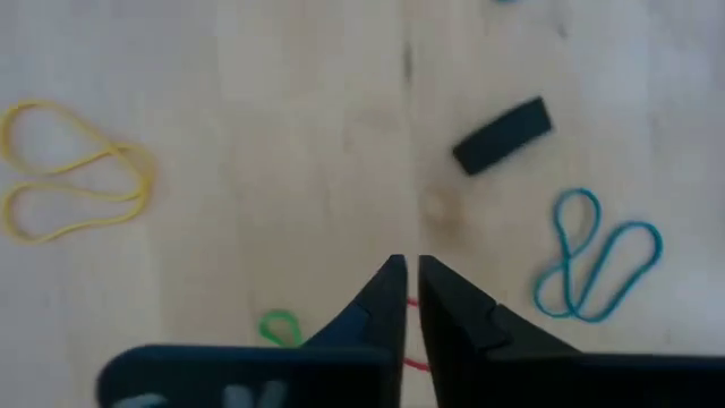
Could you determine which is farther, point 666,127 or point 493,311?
point 666,127

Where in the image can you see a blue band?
(595, 266)

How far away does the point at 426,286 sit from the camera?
8.7 cm

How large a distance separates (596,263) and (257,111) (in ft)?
0.680

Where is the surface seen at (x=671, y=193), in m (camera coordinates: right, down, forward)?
(0.178, -0.009, 0.212)

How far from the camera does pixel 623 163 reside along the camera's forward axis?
0.209 m

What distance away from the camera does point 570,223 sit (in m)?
0.207

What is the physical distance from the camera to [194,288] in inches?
7.57

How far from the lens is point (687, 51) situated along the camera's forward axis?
0.209 metres

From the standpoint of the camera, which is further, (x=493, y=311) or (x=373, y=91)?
(x=373, y=91)

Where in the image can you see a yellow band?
(93, 159)

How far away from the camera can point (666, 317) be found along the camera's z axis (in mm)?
215

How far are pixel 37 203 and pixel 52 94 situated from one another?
0.055 metres

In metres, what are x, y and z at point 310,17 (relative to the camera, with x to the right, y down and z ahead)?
(-0.029, -0.100, 0.191)

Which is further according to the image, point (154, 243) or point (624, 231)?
point (624, 231)

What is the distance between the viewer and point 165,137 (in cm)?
18.8

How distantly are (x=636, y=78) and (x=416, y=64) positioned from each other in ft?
0.418

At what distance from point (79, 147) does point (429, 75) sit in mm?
185

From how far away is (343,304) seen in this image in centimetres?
19.9
